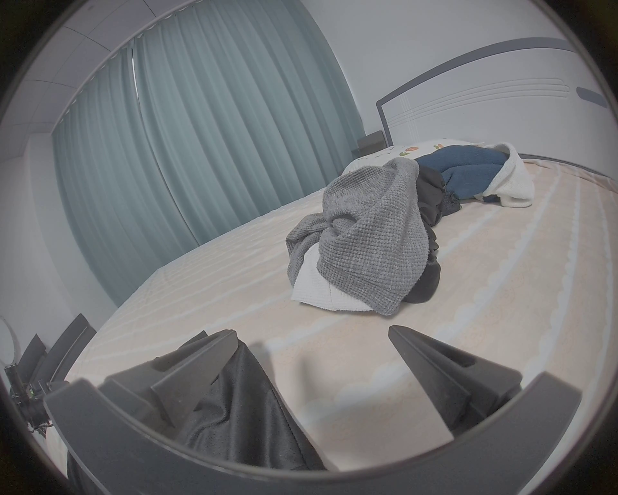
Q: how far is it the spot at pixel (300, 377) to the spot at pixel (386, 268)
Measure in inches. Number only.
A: 4.6
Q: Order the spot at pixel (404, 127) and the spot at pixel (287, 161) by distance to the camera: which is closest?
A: spot at pixel (404, 127)
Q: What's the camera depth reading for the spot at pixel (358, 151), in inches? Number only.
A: 52.4
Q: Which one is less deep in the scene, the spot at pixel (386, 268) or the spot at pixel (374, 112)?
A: spot at pixel (386, 268)
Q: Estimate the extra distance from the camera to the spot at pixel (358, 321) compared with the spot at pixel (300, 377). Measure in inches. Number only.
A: 1.2
